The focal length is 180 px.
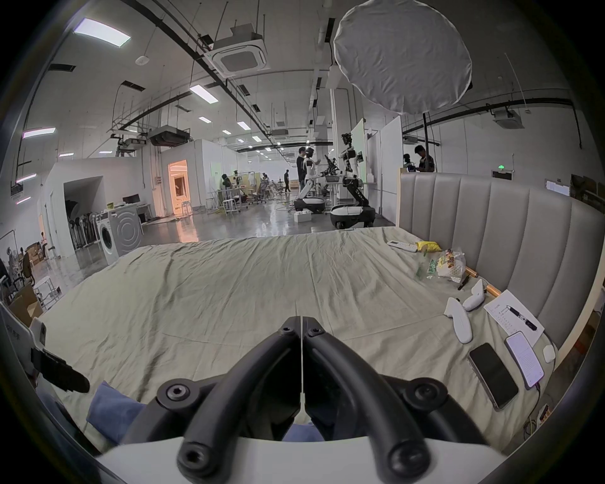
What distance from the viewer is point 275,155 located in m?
6.66

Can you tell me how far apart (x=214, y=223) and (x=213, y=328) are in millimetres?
4387

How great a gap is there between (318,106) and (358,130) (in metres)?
3.71

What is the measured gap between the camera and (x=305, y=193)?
4040mm

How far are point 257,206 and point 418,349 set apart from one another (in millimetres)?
6112

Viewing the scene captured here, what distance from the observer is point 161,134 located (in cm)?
430.9

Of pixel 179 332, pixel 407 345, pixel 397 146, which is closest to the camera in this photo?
pixel 407 345

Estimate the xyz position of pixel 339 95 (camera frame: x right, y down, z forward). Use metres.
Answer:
(1.262, -4.993, 4.670)

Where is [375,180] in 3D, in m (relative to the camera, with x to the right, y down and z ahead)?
(1.537, -1.316, 3.444)

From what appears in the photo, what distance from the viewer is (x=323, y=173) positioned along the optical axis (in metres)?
3.77

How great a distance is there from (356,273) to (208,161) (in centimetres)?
768.8

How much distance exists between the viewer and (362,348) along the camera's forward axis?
304 mm

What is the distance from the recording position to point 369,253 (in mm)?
721

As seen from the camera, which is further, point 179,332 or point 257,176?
point 257,176

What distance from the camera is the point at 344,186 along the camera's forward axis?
2664 millimetres

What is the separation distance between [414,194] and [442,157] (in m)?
8.35

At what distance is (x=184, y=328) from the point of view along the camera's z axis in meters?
0.35

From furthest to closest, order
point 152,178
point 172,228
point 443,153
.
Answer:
point 443,153 > point 152,178 > point 172,228

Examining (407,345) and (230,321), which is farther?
(230,321)

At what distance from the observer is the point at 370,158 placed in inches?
141.03

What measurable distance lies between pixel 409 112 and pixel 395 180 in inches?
73.42

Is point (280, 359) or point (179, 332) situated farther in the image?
point (179, 332)

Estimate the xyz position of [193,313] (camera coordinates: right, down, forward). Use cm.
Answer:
(-30.0, 19.6, 40.8)
